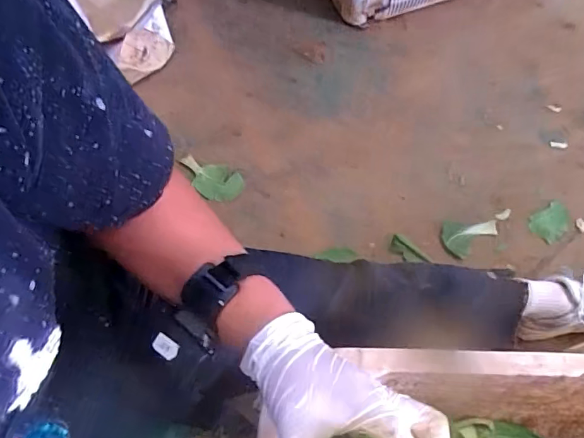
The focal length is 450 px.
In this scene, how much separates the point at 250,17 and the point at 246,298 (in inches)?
46.30

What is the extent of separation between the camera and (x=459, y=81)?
102.7 cm

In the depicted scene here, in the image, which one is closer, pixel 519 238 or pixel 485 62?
pixel 519 238

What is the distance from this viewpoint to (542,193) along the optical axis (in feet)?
2.95

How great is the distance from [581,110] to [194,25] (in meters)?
1.04

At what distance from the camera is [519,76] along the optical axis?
3.643ft

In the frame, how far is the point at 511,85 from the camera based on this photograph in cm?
108.3

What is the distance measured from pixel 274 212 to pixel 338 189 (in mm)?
143

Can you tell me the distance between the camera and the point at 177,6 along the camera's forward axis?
1.29 metres

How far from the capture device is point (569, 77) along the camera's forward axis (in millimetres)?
1053

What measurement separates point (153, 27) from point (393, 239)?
82.7 centimetres

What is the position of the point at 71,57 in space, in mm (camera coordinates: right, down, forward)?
(-106, -78, 227)

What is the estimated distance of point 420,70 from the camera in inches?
41.63

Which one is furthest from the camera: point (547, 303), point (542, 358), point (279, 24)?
point (279, 24)

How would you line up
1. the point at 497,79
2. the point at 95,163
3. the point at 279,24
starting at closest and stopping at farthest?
the point at 95,163 → the point at 497,79 → the point at 279,24

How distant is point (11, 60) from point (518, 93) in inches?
44.63

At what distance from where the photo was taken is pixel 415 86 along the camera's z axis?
1.04m

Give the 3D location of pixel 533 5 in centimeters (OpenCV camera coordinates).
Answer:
(65.8, -58.1, 117.3)

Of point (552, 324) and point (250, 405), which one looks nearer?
point (250, 405)

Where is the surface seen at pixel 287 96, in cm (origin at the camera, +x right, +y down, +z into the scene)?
(-0.8, -30.0, 110.8)

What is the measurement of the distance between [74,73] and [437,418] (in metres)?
0.29

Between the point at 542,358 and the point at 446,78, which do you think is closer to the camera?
the point at 542,358

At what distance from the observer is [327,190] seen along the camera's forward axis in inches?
37.14
